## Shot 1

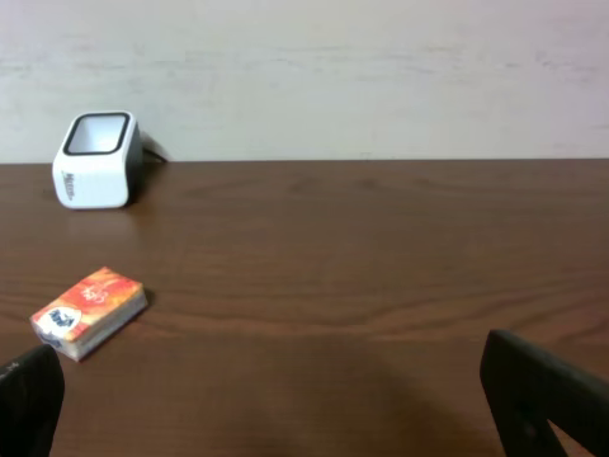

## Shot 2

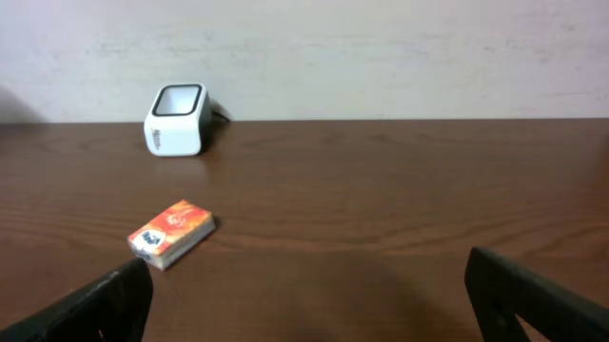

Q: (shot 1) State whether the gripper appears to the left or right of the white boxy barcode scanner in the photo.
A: right
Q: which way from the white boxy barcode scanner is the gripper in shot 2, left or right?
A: right
